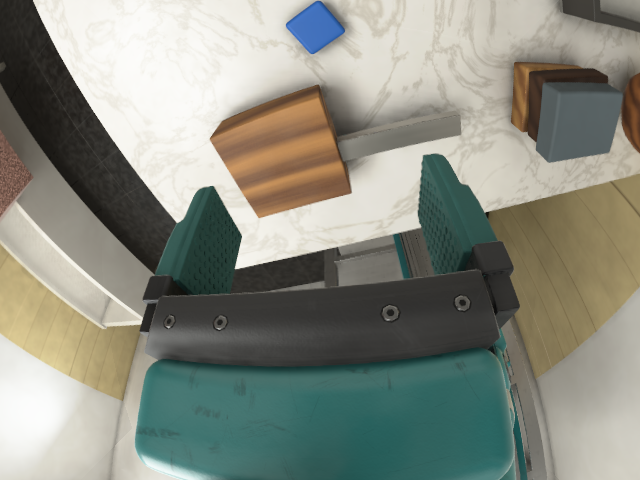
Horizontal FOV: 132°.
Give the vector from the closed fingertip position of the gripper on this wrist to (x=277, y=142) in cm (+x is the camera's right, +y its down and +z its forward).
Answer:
(-5.0, -9.4, 17.9)

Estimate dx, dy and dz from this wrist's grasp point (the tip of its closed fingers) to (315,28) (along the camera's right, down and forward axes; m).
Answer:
(-0.005, -0.211, 0.113)

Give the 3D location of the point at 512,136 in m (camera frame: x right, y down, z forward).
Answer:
(0.304, -0.164, 0.345)

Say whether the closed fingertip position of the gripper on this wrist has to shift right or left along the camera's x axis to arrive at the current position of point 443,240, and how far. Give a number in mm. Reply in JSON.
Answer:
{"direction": "right", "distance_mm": 45}

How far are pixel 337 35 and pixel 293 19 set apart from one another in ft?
0.171

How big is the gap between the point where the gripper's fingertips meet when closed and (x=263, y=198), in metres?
0.254

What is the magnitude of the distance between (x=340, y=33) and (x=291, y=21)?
0.056 m

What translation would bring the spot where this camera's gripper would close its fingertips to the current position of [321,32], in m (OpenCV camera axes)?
(0.001, -0.208, 0.116)

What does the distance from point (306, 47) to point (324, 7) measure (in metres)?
0.052

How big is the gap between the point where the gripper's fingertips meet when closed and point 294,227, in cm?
36.4

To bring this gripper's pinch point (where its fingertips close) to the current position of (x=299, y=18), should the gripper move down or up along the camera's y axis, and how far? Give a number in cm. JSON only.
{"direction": "up", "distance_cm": 22.0}

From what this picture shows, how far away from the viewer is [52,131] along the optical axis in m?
1.076

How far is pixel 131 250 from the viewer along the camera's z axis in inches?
74.92

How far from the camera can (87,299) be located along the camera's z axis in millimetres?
1796

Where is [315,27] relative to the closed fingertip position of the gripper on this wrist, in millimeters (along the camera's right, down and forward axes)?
(-5, -212, 112)

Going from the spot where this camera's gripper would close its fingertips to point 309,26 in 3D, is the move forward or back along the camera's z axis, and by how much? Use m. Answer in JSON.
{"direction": "forward", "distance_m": 0.111}

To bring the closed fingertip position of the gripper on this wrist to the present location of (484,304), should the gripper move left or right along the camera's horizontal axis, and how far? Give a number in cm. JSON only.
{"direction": "right", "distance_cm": 3.9}

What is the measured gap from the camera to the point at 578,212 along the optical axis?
706 millimetres

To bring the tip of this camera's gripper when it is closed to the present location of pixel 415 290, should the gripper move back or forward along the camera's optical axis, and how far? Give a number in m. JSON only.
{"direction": "back", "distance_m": 0.066}

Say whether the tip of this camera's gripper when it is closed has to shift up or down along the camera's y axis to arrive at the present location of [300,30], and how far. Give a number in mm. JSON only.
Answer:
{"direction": "up", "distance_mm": 210}
